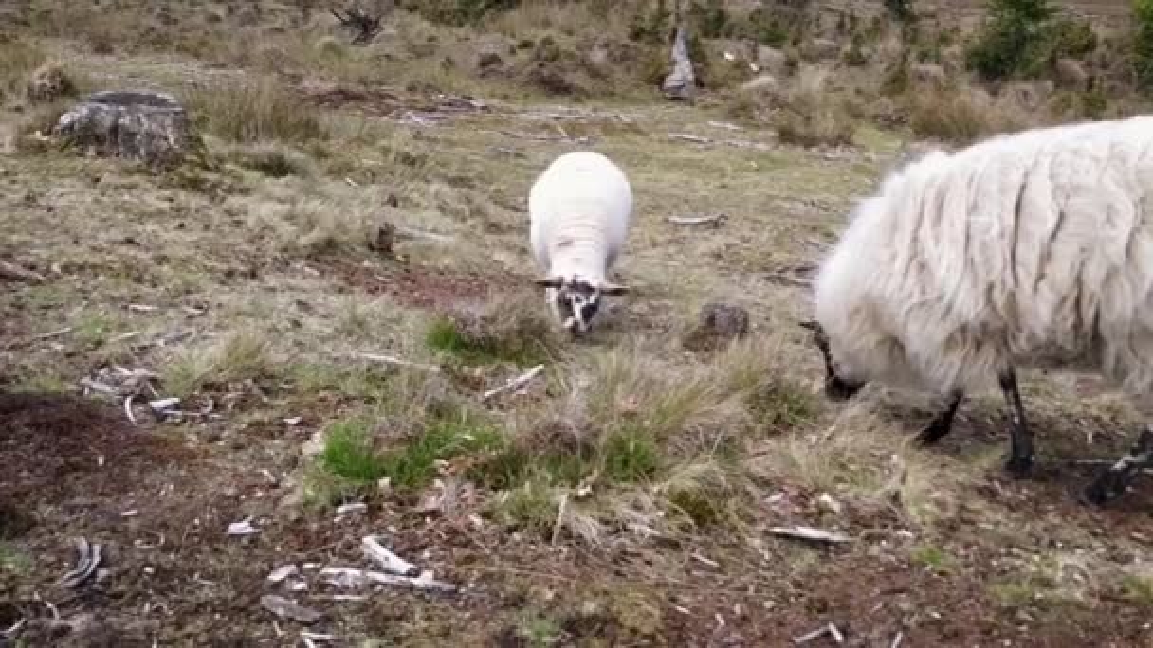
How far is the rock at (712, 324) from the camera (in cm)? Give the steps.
Endpoints: (683, 341), (750, 318)
Actual span: about 39.9 cm
Apparent span = sqrt((750 - 683)^2 + (341 - 318)^2) = 71 px
Focal length: about 1250 px
Distance = focal length * actual span / apparent span = 1250 * 39.9 / 71 = 702.5 cm
